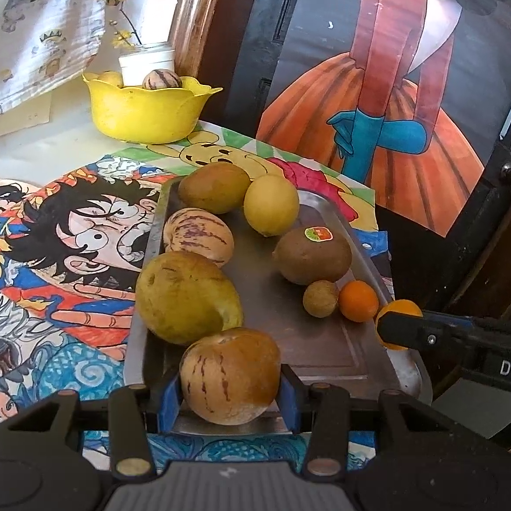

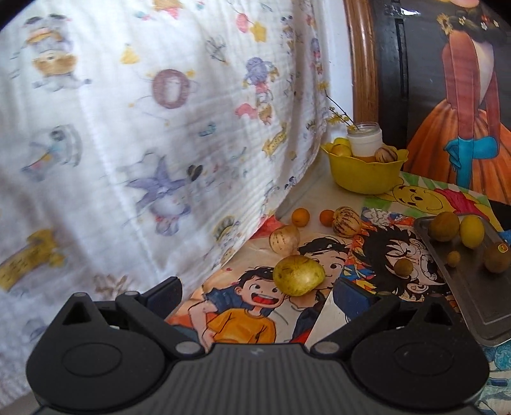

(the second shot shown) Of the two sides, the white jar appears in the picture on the right.
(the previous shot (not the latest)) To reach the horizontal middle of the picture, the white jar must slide right.
